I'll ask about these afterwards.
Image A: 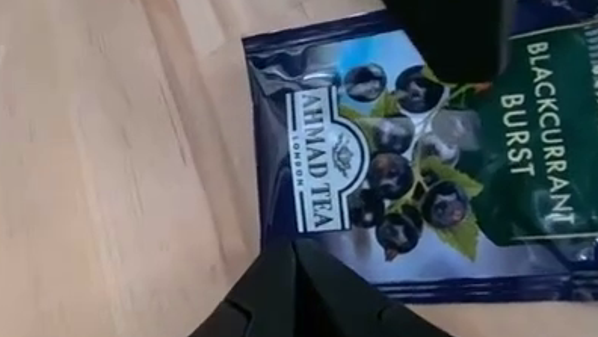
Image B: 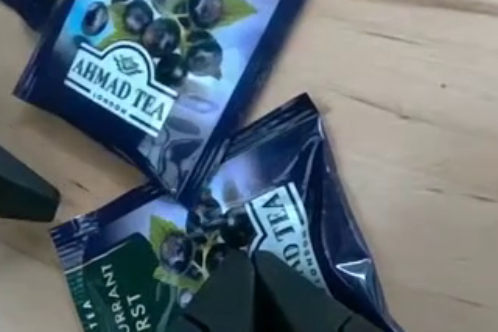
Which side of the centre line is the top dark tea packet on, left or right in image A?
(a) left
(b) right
(b) right

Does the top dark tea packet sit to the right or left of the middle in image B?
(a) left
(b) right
(a) left

